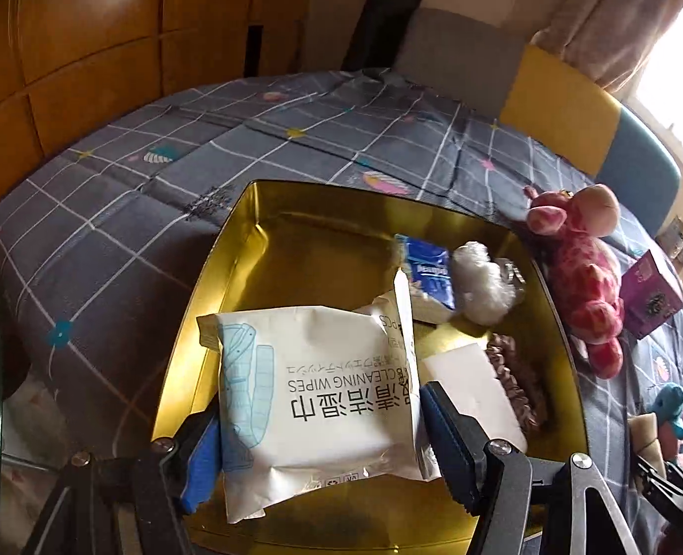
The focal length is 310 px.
Between the point at x=174, y=300 and the point at x=396, y=239, the one that comes first in depth is the point at x=174, y=300.
The straight-line distance between the square gold-coloured metal tin at pixel x=214, y=304 and the brownish ruffled scrunchie at pixel x=514, y=379 is 23.8 centimeters.
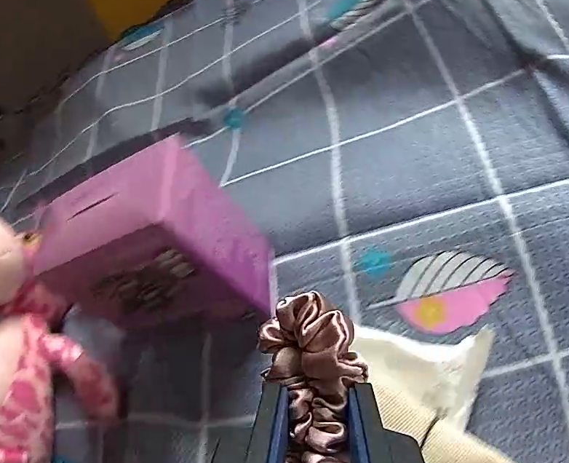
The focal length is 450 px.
Between the brown satin scrunchie at pixel x=308, y=335 and the cream cloth at pixel x=426, y=366, the one that comes first in depth is the brown satin scrunchie.
The straight-line distance between the point at x=452, y=210 and the brown satin scrunchie at pixel x=308, y=335 is 17.6 centimeters.
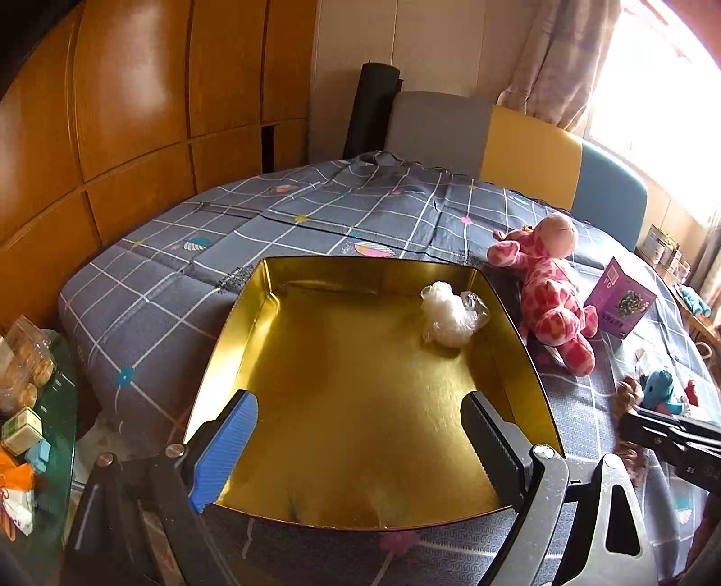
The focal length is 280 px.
Between the point at x=225, y=247 and the point at x=380, y=390, the one that comes first in depth is the point at x=380, y=390.
The straight-line distance between the white wad at pixel x=446, y=316 and the pink plush at pixel x=554, y=307 is 13.0 centimeters.
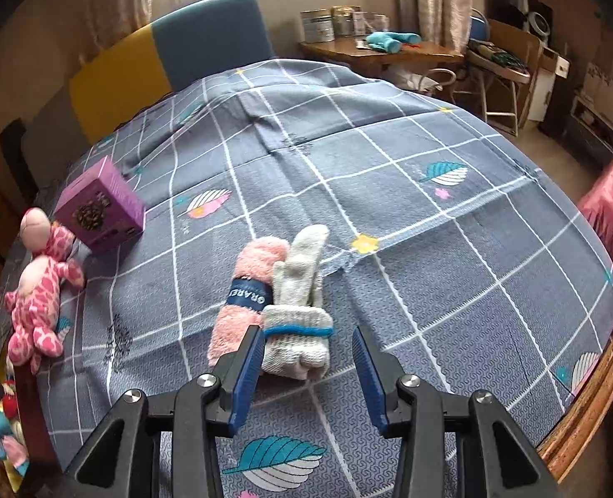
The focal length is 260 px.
Between the wooden desk at pixel x=380, y=51 and the pink rolled towel at pixel x=247, y=295, the one that comes first in depth is the pink rolled towel.
The straight-line distance between the point at x=110, y=277 and the pink rolled towel at pixel x=247, y=295 is 24.4 centimeters.
